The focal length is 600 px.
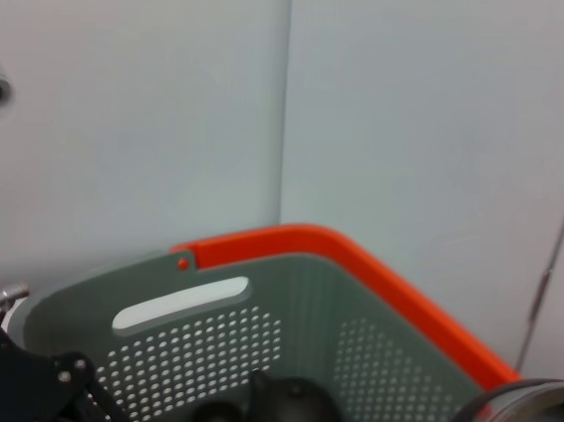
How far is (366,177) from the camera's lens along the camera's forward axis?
22.48 inches

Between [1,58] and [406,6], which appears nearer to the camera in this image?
[406,6]

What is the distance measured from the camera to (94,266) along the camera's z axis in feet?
2.41

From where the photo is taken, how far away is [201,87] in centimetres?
65.7

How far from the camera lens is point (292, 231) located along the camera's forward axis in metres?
0.48

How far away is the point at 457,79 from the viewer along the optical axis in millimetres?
437

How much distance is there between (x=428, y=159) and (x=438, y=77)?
6.7cm

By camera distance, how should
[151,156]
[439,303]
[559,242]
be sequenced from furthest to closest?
1. [151,156]
2. [439,303]
3. [559,242]

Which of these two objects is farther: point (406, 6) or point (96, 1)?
point (96, 1)

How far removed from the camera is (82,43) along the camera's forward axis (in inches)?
23.22

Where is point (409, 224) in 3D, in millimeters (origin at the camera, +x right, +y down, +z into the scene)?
(111, 12, 525)

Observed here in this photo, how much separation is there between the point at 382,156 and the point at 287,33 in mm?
201

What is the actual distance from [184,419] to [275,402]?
8.2 cm

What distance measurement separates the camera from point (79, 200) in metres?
0.68

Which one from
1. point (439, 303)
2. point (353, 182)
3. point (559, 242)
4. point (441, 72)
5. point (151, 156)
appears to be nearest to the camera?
point (559, 242)

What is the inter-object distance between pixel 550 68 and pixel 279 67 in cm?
35.7

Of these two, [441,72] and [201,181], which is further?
[201,181]

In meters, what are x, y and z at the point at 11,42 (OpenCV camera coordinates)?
(-0.250, -0.156, 0.567)

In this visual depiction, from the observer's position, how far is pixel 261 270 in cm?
48.5

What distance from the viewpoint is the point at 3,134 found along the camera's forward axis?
0.61 meters

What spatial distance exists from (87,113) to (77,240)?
0.525 feet

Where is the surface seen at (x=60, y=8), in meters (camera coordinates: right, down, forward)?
(-0.205, -0.188, 0.566)

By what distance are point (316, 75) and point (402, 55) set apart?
139 millimetres
